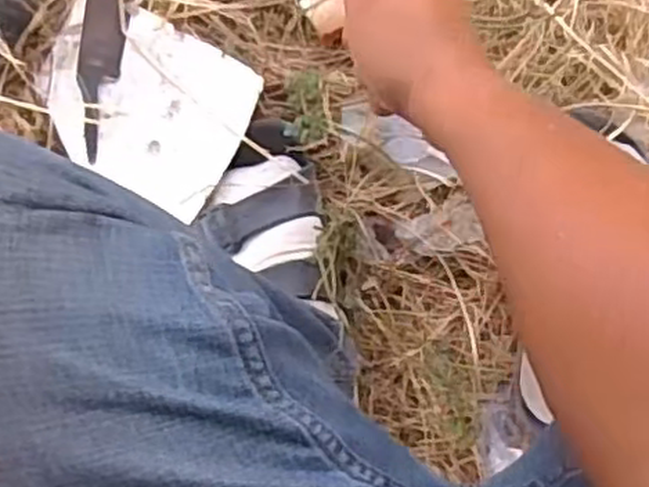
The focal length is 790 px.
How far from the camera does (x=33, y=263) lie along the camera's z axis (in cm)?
28.2

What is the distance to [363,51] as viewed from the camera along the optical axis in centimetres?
39.4

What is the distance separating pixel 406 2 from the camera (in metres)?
0.39

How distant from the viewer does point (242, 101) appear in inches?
24.52

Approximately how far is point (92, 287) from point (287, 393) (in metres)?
0.09

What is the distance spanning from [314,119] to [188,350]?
33.8 centimetres

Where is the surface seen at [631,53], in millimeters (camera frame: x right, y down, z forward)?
(243, -151, 595)

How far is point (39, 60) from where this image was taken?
0.67 meters

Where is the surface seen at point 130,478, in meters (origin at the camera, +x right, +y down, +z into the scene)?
(-0.065, 0.080, 0.295)

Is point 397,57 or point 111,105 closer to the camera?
point 397,57

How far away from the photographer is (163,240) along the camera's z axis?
1.048 feet

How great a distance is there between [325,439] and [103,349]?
10.4 cm

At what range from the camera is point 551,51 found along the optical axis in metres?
0.60

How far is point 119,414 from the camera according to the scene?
290 mm

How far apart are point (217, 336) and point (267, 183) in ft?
1.07

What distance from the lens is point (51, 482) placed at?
0.28 m

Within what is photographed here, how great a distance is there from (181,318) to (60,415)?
5.1cm

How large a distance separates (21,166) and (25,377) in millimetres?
81

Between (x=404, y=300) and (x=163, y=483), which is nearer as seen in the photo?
(x=163, y=483)

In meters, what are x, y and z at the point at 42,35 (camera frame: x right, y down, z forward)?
(-0.218, -0.165, 0.656)

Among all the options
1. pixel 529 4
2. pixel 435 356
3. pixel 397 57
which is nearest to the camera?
pixel 397 57

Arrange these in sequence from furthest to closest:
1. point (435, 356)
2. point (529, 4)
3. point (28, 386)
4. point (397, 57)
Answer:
1. point (435, 356)
2. point (529, 4)
3. point (397, 57)
4. point (28, 386)
